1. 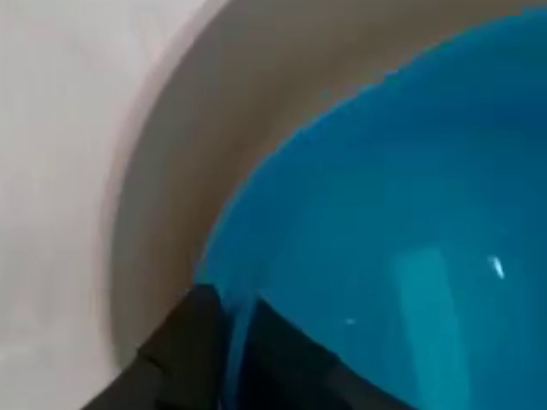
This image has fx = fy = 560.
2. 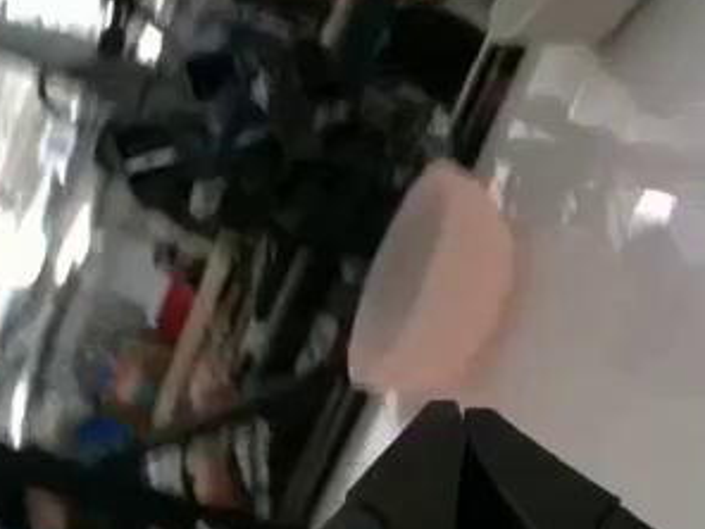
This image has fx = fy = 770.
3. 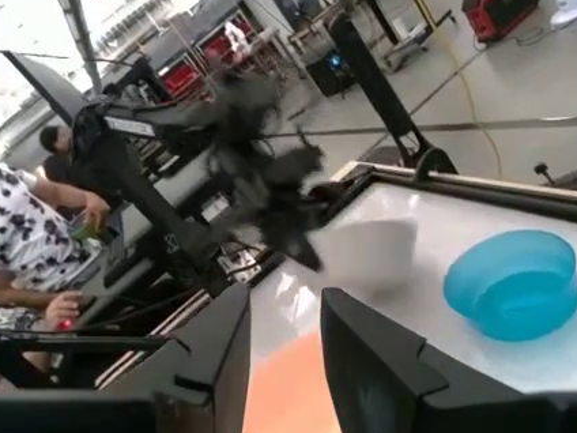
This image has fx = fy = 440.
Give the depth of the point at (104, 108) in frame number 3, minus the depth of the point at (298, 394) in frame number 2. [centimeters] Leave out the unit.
-17.2
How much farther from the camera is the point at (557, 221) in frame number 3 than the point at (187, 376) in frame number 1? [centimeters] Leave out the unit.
43.1
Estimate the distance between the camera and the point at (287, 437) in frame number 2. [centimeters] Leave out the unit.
82.6
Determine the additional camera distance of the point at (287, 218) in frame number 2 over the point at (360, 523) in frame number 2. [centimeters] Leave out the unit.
64.7
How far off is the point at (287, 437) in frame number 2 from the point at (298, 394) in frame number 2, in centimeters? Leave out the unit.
5.4
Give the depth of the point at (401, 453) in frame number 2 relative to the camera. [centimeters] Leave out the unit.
8.4
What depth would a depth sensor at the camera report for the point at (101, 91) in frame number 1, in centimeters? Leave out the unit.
21.5
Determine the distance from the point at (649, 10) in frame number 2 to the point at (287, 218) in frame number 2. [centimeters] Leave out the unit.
38.5
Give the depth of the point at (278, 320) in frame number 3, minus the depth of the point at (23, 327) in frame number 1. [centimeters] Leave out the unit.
44.2
